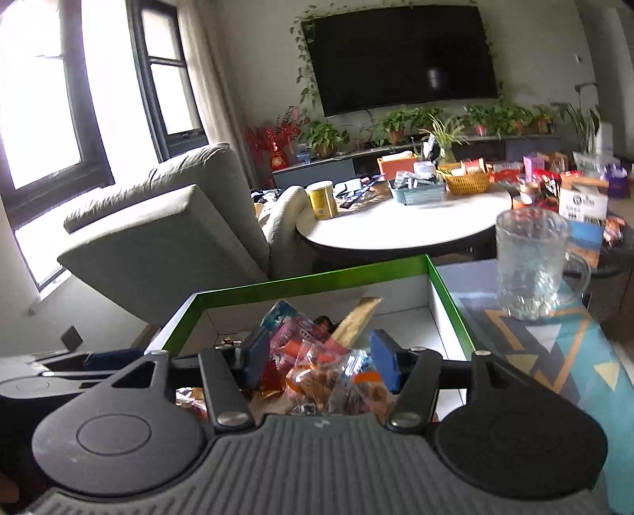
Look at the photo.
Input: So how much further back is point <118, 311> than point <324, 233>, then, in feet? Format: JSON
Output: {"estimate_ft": 0.8}
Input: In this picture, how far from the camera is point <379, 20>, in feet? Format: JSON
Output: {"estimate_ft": 5.9}
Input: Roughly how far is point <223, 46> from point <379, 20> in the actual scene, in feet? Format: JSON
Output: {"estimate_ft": 4.5}
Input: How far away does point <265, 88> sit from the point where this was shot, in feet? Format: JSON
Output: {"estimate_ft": 7.3}
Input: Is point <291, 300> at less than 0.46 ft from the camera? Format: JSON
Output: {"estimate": false}
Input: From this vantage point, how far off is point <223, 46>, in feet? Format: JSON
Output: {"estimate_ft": 6.6}
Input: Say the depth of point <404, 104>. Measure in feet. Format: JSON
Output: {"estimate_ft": 7.2}
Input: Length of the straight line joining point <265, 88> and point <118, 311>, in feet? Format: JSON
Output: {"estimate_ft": 7.0}
